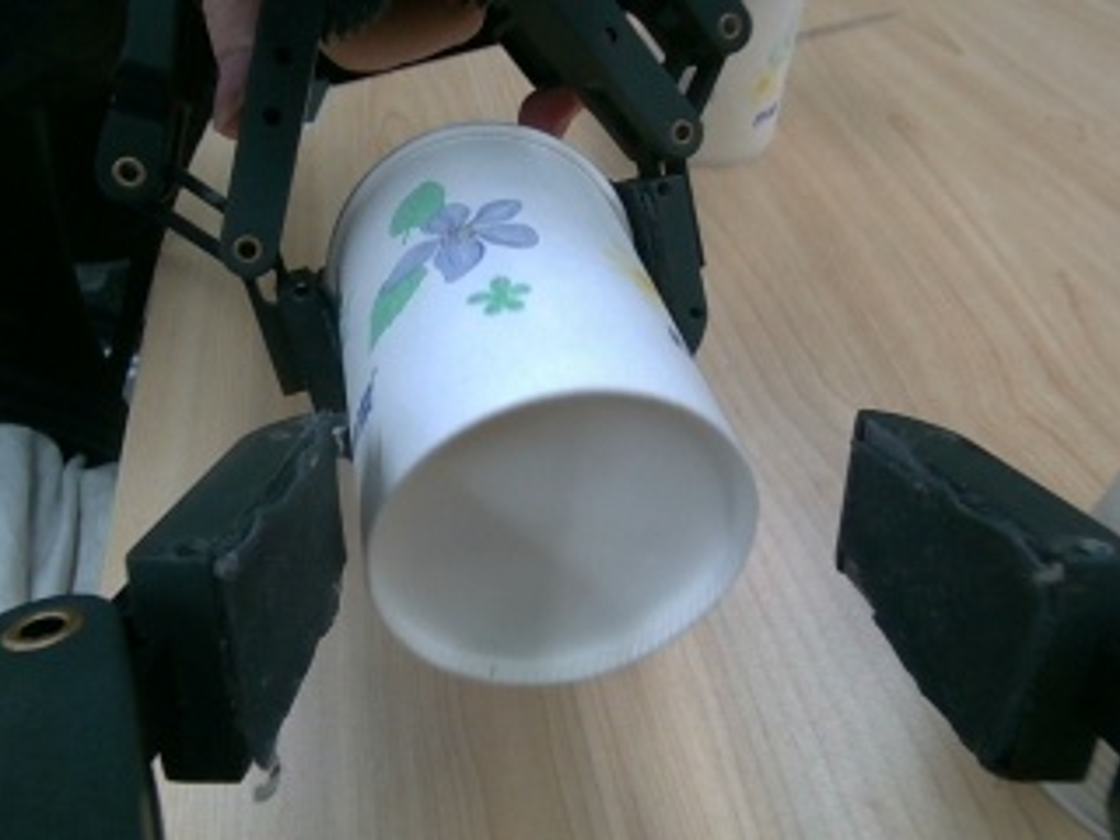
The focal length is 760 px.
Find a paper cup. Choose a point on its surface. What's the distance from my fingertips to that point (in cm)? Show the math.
Where the fingertips would meet: at (591, 463), depth ≈ 11.2 cm
Paper cup: at (561, 498), depth ≈ 10.3 cm
Ahead = object depth − fingertip depth = 10.3 − 11.2 = -0.9 cm
Right of the fingertips ≈ -0.5 cm
Down from the fingertips ≈ 0.4 cm
Distance = √(ahead² + right² + down²) = √((-0.9)² + (-0.5)² + 0.4²) = 1.1 cm
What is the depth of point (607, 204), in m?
0.144
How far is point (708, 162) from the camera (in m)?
0.340
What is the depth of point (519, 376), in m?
0.095
